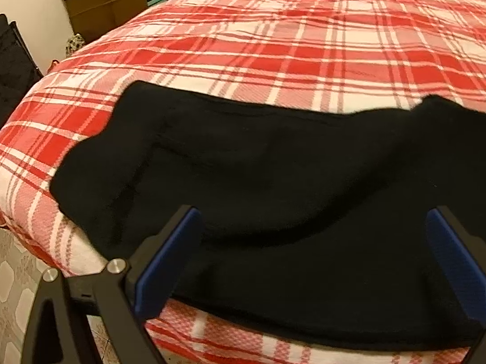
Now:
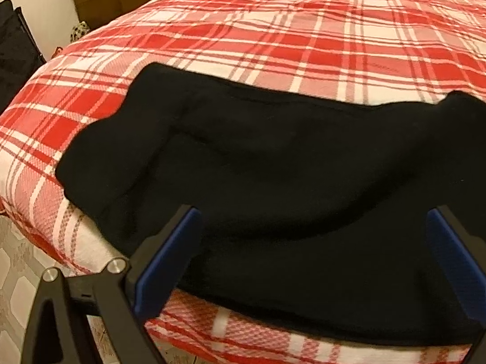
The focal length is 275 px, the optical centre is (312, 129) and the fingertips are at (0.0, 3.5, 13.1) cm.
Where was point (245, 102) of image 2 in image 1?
[223, 116]
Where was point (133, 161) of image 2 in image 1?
[118, 176]
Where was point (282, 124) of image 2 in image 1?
[257, 136]
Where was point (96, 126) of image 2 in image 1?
[86, 143]
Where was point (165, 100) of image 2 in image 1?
[148, 116]
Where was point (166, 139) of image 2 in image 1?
[149, 154]
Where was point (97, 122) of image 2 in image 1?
[87, 139]
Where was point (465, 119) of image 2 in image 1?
[442, 123]
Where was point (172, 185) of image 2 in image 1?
[154, 197]
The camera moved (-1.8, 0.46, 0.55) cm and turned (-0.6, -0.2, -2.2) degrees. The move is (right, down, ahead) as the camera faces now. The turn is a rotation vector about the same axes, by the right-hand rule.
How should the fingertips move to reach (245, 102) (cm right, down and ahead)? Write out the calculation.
Match in image 1: (223, 116)
Lens distortion: too large to triangulate
Depth: about 18.7 cm
Right of the camera = (x - centre x) * depth / focal length = (245 - 312) * 18.7 / 275 = -4.6 cm
Down from the camera = (y - centre y) * depth / focal length = (102 - 129) * 18.7 / 275 = -1.8 cm
Offset = (right, down, depth) - fingertips = (-4.6, -1.8, 18.7) - (0.0, 3.5, 13.1) = (-4.6, -5.3, 5.6) cm
Between the fingers? no
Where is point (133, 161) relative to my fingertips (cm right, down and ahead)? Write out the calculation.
Match in image 1: (118, 176)
Lens distortion: too large to triangulate
Depth: about 13.8 cm
Right of the camera: about -10.7 cm
Down from the camera: about 1.9 cm
Offset = (right, down, depth) - fingertips = (-10.7, 1.9, 13.8) - (0.0, 3.5, 13.1) = (-10.7, -1.6, 0.7) cm
Between the fingers? no
